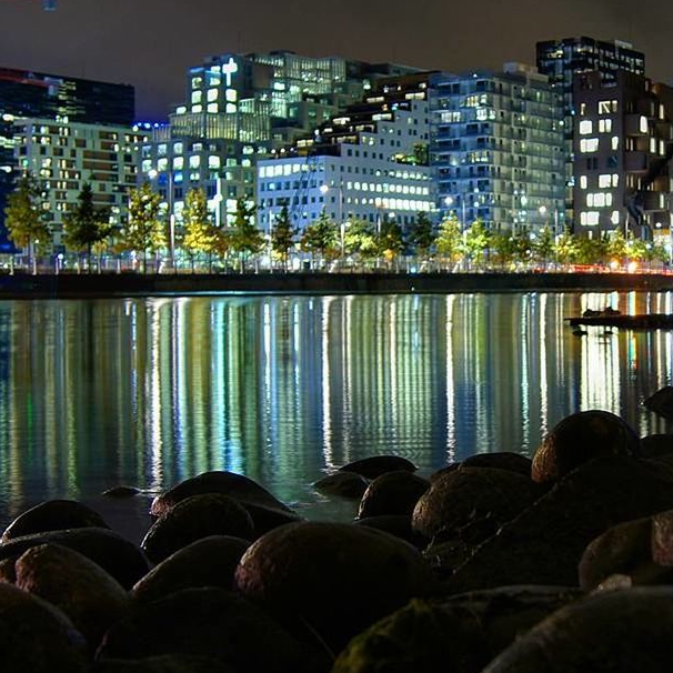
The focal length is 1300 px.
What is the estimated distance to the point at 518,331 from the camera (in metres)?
71.3

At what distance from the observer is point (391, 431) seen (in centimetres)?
2783

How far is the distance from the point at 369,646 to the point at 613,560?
3.03 metres

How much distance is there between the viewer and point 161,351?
53.4m

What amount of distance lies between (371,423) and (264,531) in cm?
1603

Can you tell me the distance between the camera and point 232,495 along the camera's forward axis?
51.0 feet

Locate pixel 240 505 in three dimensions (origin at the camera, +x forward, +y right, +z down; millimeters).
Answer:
(12886, -938, 1663)

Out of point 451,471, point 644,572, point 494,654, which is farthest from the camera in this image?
point 451,471

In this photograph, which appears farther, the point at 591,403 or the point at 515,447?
the point at 591,403

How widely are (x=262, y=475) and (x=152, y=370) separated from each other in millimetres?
22507

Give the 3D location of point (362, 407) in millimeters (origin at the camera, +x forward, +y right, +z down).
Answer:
(32651, 658, 1769)

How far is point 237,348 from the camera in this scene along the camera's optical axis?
56.1 meters

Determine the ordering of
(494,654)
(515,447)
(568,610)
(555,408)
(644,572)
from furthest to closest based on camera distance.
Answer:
1. (555,408)
2. (515,447)
3. (644,572)
4. (494,654)
5. (568,610)

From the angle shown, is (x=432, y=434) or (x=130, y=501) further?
(x=432, y=434)

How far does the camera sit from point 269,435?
27.1m

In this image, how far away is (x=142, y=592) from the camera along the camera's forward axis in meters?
8.88

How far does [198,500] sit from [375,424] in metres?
16.1

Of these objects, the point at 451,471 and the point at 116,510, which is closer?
the point at 451,471

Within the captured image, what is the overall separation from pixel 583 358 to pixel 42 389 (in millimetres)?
21620

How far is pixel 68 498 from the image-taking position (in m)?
19.7

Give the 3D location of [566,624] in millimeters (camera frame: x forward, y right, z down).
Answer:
(4133, 738, 925)

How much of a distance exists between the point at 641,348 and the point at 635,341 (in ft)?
15.2

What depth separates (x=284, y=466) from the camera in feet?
74.7
